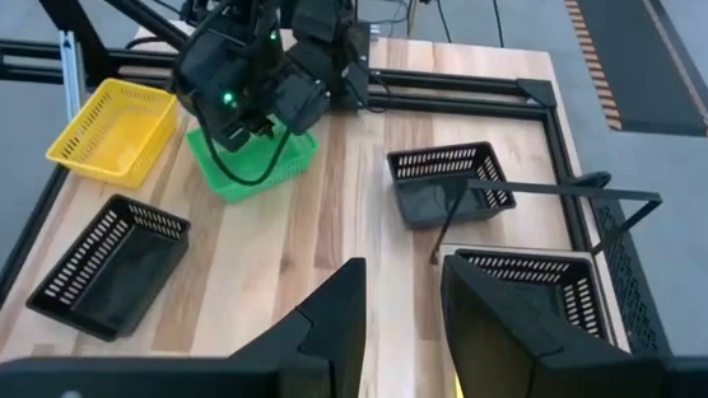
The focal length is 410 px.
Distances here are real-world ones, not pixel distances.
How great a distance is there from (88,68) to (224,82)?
37.8 cm

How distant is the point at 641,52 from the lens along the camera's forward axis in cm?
214.6

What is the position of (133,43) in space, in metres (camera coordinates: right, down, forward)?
(-0.385, -0.271, 0.728)

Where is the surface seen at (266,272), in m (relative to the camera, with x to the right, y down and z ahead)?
(-0.113, 0.096, 0.537)

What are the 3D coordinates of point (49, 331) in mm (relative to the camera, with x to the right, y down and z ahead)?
(-359, 156, 488)

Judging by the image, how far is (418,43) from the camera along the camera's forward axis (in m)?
0.78

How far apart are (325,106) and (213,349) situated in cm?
31.5

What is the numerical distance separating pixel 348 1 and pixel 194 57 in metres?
0.26

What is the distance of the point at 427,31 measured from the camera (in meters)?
2.12

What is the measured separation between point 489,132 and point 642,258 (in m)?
1.24

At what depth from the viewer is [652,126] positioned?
186.3 cm

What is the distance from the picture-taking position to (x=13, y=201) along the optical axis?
1.58 m

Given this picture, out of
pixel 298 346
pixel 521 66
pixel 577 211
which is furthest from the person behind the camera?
pixel 521 66

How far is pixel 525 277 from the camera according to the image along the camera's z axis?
0.50m

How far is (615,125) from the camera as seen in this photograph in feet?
6.10

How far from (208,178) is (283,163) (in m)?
0.10

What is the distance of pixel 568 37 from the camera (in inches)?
85.91

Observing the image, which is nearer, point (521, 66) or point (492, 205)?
point (492, 205)

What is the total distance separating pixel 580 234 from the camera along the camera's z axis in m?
0.56

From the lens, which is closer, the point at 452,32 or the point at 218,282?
the point at 218,282

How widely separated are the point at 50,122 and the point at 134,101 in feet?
4.94

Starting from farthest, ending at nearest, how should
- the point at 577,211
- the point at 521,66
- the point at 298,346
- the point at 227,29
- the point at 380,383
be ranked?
the point at 521,66, the point at 577,211, the point at 380,383, the point at 227,29, the point at 298,346

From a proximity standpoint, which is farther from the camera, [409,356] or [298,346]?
[409,356]
